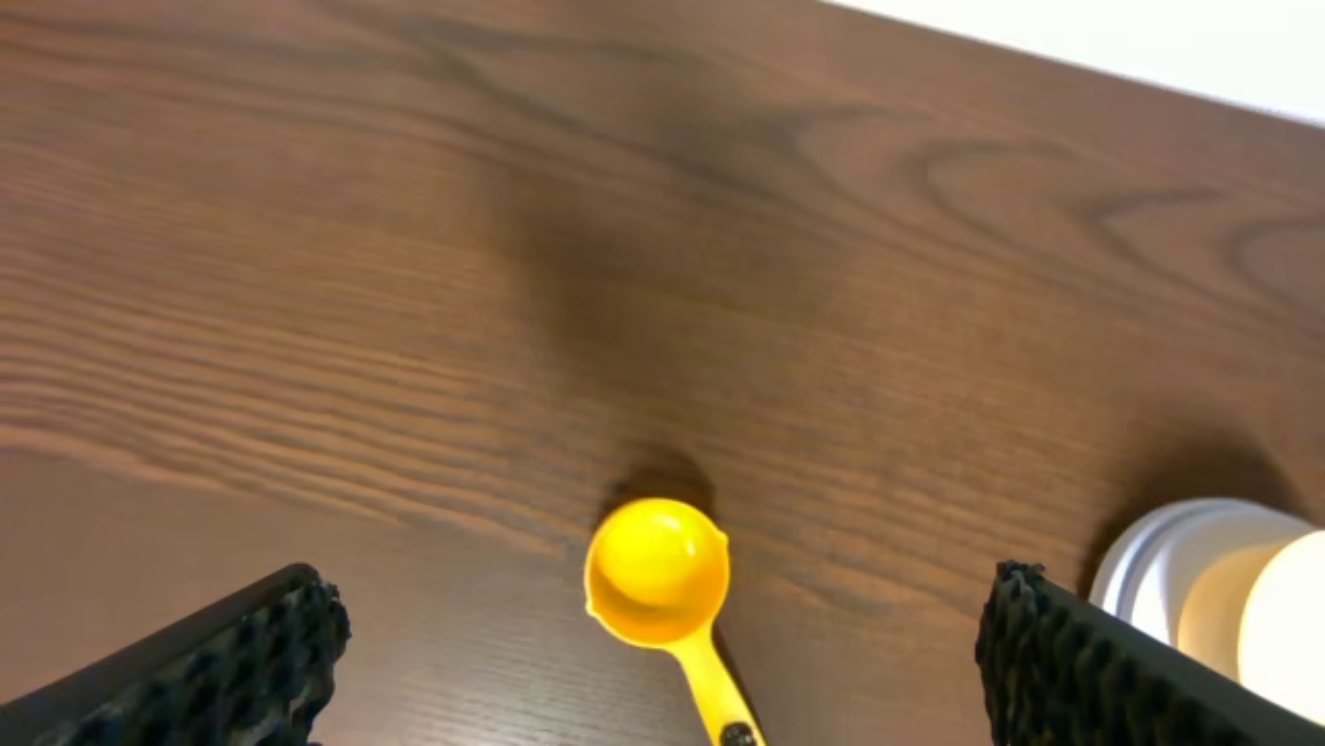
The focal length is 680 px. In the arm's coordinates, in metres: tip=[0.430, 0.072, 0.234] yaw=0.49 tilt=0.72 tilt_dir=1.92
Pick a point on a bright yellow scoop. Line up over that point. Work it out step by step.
Bright yellow scoop: at (655, 566)
Spot straight below the gripper: (604, 566)
Error right in the picture ≈ 0.024 m
Error up in the picture ≈ 0.000 m
Picture right, in the arm's axes = (cos(yaw), sin(yaw)) = (cos(0.49), sin(0.49)) = (0.882, 0.471)
Picture up, in the arm's axes = (-sin(yaw), cos(yaw)) = (-0.471, 0.882)
Move = error right * picture right + error up * picture up = 0.024 * (0.882, 0.471) + 0.000 * (-0.471, 0.882) = (0.021, 0.011) m
Target = tip + move = (0.430, 0.072) + (0.021, 0.011) = (0.451, 0.083) m
Length of the move = sqrt(0.021^2 + 0.011^2) = 0.024 m
Lined up before the move (within 0.02 m)? 0.024 >= 0.02, so no
